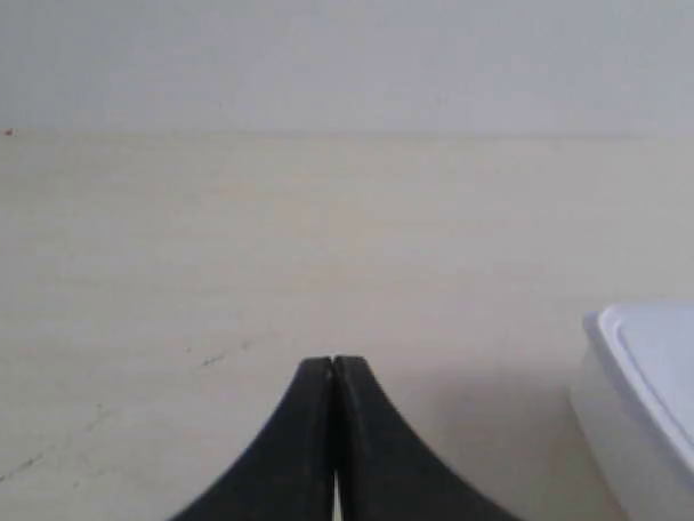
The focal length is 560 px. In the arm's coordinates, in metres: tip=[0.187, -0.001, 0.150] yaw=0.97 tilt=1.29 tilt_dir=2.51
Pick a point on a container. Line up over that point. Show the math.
Container: pixel (648, 411)
Going straight down, the gripper lands: below the picture
Offset right in the picture ≈ 0.167 m
Offset up in the picture ≈ 0.095 m
Picture right, in the arm's axes = (cos(yaw), sin(yaw)) = (cos(0.97), sin(0.97)) = (0.565, 0.825)
Picture up, in the arm's axes = (-sin(yaw), cos(yaw)) = (-0.825, 0.565)
Move = offset right · picture right + offset up · picture up = 0.167 · (0.565, 0.825) + 0.095 · (-0.825, 0.565) = (0.016, 0.191) m
Target = tip + move = (0.187, -0.001) + (0.016, 0.191) = (0.203, 0.190) m
Distance to move = √(0.016² + 0.191²) = 0.192 m
Lined up before the move (within 0.02 m)? 0.192 ≥ 0.02, so no
